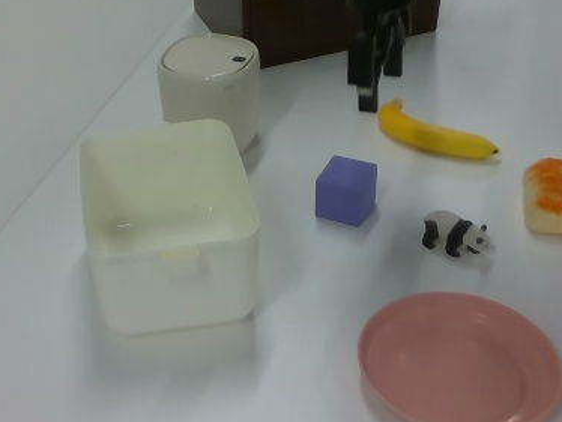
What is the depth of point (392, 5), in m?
0.97
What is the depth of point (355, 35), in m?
0.98
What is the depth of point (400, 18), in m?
1.02
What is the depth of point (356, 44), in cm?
97.7
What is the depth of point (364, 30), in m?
0.99
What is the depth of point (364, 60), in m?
0.98
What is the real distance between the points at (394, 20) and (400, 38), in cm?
3.7
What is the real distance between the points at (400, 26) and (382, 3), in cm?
6.2
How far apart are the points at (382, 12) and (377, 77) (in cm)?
7.1
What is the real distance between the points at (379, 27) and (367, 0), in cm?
3.3
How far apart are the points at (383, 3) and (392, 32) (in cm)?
4.2
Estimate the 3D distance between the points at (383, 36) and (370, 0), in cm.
4.9
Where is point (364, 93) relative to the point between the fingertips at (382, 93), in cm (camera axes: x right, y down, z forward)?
-3.2, 0.6, -5.2
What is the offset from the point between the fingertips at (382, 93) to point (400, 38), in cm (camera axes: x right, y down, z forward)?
1.7, -6.2, -1.8
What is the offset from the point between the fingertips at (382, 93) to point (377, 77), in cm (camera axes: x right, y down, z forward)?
-2.0, -1.1, -6.6
